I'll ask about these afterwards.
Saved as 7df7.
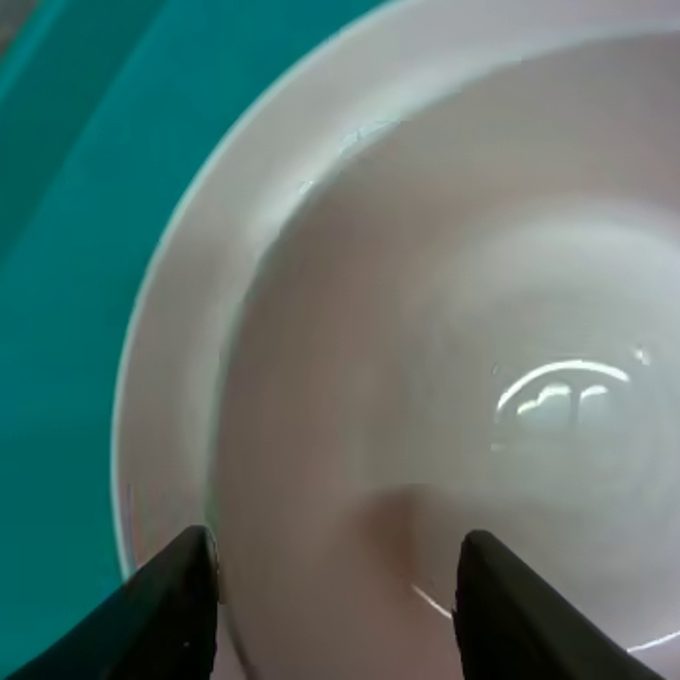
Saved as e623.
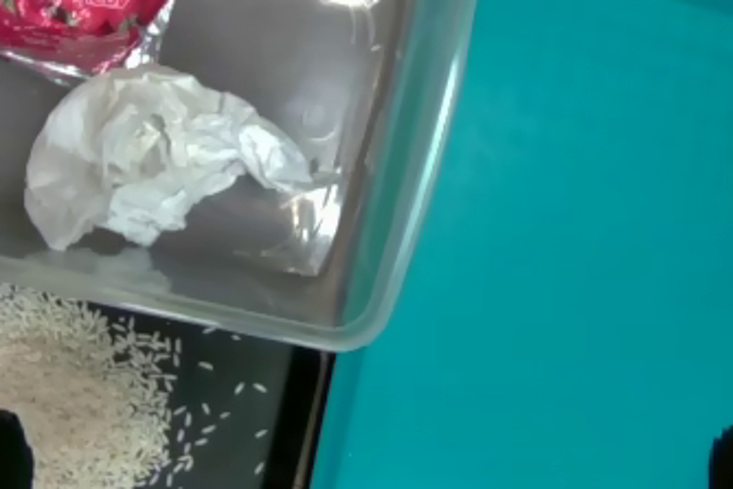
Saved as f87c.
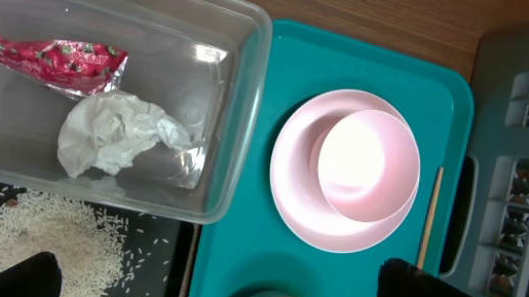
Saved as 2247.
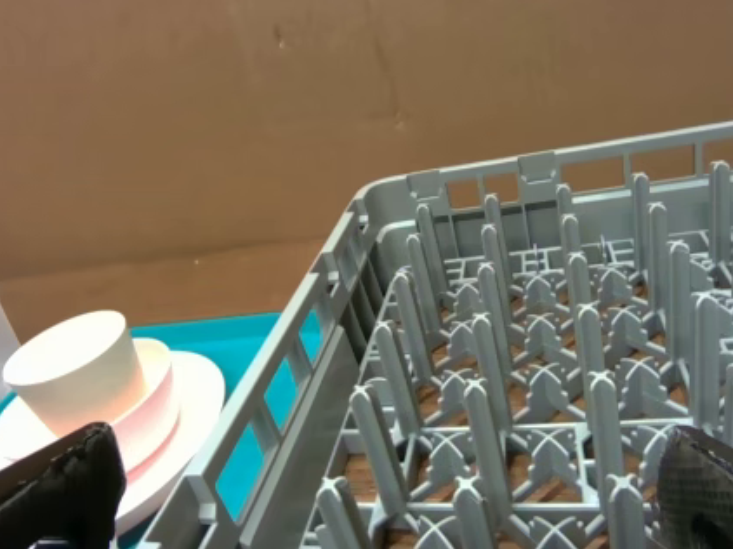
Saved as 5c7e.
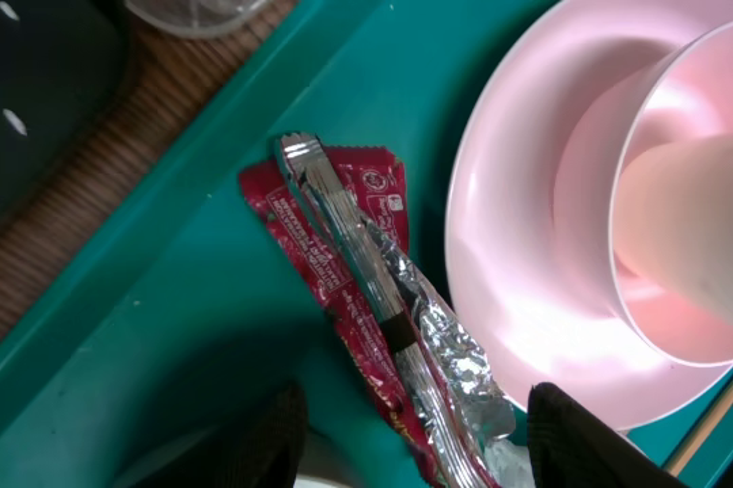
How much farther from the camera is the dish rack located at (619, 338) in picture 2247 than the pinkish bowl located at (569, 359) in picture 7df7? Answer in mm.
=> 237 millimetres
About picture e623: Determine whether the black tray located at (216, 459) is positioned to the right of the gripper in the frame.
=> nope
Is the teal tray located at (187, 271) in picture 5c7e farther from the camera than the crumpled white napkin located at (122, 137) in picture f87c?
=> nope
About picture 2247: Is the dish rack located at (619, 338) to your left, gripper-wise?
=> nope
